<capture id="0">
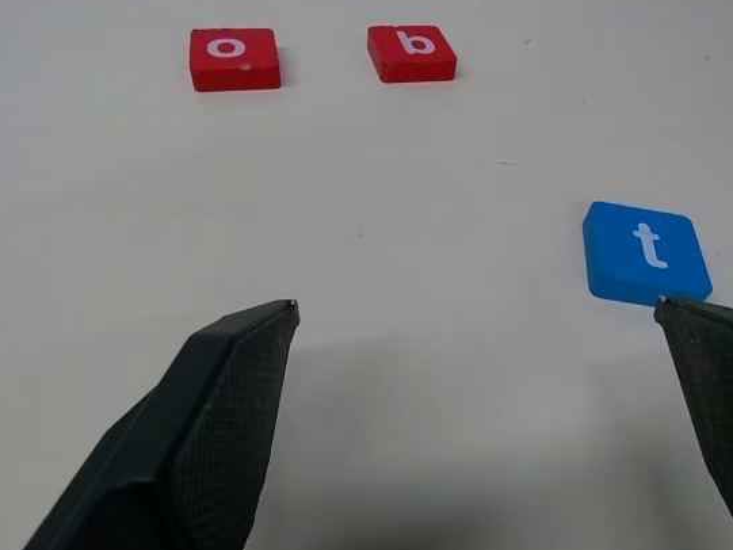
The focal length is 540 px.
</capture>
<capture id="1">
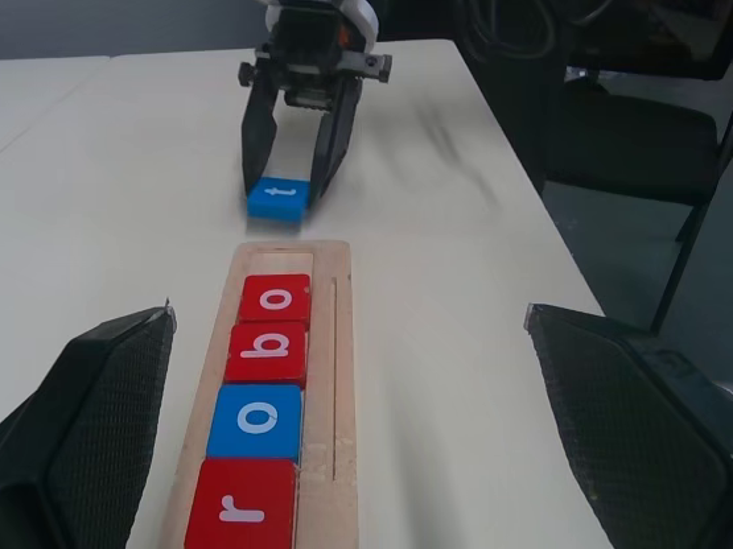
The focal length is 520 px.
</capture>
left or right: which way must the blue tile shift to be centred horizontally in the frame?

right

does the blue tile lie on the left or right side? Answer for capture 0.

right

